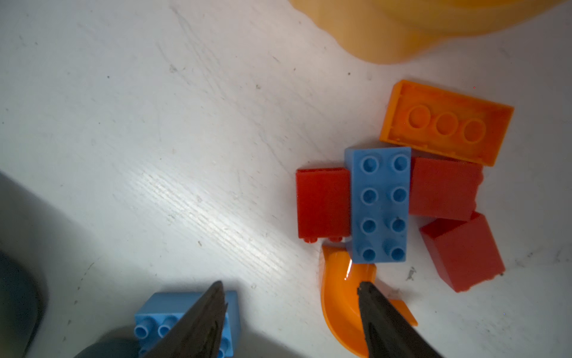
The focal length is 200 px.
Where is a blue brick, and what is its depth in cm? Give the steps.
Pixel: (380, 168)
Edge pixels: (377, 148), (379, 262)
Size in the image = sqrt((379 - 377)^2 + (262 - 148)^2) = 114 px
Real size: about 6.3 cm
Depth = focal length * real size / size in the image = 200 * 6.3 / 114 = 11.1 cm
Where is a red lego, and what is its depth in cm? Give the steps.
Pixel: (461, 246)
Edge pixels: (450, 220), (477, 283)
Size in the image = sqrt((477 - 450)^2 + (283 - 220)^2) = 69 px
Real size: about 4.0 cm
Depth = focal length * real size / size in the image = 200 * 4.0 / 69 = 11.6 cm
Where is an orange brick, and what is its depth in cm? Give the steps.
Pixel: (436, 121)
Edge pixels: (388, 109), (503, 137)
Size in the image = sqrt((503 - 388)^2 + (137 - 109)^2) = 118 px
Real size: about 6.6 cm
Depth = focal length * real size / size in the image = 200 * 6.6 / 118 = 11.2 cm
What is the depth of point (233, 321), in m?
0.136
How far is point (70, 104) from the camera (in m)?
0.130
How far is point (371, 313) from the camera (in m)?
0.076
